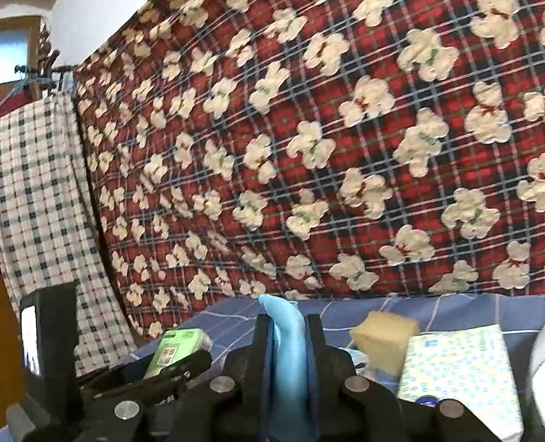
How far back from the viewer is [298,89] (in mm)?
424

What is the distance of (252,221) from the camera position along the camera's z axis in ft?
1.797

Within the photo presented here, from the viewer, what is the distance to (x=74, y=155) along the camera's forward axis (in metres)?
0.882

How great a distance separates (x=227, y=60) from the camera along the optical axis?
0.510 metres

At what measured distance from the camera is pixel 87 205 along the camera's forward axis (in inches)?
35.67

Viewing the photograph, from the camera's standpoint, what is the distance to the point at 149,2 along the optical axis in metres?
0.559

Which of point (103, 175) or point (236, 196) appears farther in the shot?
point (103, 175)

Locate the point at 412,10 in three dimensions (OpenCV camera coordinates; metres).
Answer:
(0.174, -0.274, 0.301)

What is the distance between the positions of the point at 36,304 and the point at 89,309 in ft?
2.959

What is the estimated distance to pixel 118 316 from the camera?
91.7cm

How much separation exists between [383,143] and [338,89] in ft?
0.322

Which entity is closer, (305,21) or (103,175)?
(305,21)

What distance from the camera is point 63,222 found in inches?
33.63

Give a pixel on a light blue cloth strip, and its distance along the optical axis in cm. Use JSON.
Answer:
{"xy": [289, 360], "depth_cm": 9.2}

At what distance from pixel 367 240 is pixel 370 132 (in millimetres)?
154

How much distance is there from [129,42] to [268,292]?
0.717 m

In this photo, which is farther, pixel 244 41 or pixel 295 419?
pixel 244 41

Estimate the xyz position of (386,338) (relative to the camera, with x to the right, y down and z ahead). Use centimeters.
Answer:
(11.2, 11.5, 27.6)
